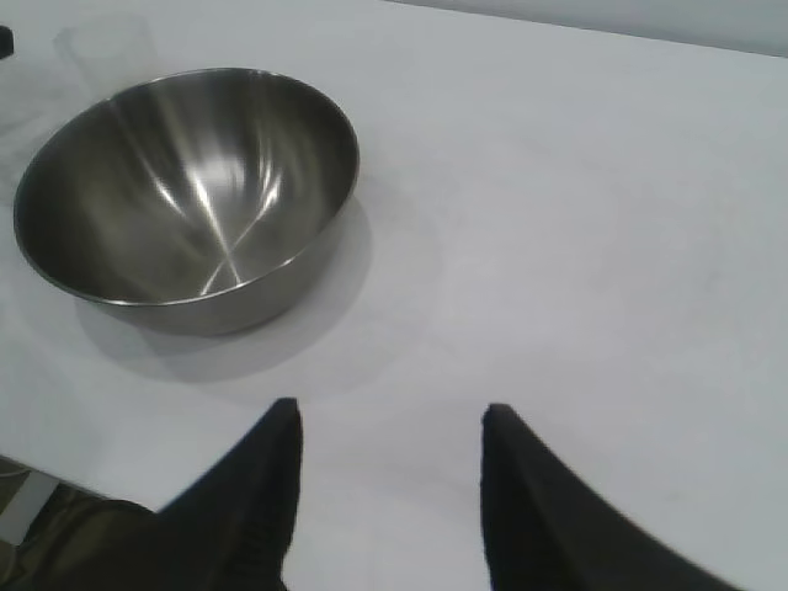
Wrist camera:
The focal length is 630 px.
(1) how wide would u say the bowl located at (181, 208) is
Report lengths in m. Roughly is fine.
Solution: 0.17 metres
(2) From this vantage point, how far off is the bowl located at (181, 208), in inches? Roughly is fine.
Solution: 16 inches
